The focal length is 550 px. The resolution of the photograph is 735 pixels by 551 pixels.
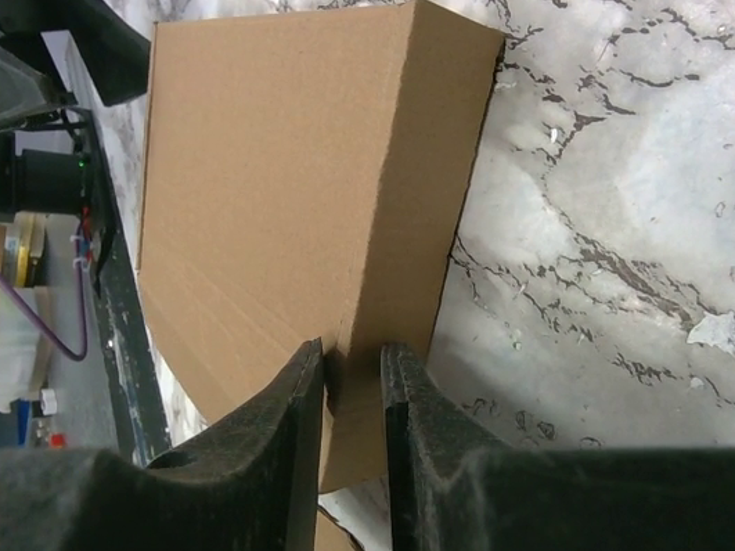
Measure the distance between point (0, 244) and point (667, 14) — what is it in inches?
38.84

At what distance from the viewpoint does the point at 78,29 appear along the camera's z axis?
34.6 cm

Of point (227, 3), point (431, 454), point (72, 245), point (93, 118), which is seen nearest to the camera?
point (431, 454)

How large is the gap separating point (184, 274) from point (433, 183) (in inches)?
5.90

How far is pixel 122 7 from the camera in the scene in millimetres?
491

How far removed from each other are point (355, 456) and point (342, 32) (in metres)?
0.116

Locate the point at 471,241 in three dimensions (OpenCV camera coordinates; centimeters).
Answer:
(2.8, -0.9, 14.8)

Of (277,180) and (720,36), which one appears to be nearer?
(720,36)

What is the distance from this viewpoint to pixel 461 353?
0.494ft

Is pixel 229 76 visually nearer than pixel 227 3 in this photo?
Yes

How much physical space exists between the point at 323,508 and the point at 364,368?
0.293 ft

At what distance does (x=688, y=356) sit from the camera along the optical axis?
102mm

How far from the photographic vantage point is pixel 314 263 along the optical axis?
0.511 feet

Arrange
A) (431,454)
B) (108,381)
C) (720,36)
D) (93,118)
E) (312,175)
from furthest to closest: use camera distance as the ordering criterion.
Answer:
(93,118) → (108,381) → (312,175) → (720,36) → (431,454)

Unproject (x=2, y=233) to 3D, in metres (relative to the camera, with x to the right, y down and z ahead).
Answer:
(-0.575, -0.066, 0.864)

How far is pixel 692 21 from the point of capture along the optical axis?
4.04 inches

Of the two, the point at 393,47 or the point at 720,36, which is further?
the point at 393,47

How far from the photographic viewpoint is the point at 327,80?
0.488 ft

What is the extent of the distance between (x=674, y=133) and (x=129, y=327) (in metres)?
0.442

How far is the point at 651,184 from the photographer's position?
0.356 feet

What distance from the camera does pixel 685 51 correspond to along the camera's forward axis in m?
0.104

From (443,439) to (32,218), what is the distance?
3.260ft

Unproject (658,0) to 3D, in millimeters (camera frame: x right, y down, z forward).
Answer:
(58, -55, 108)
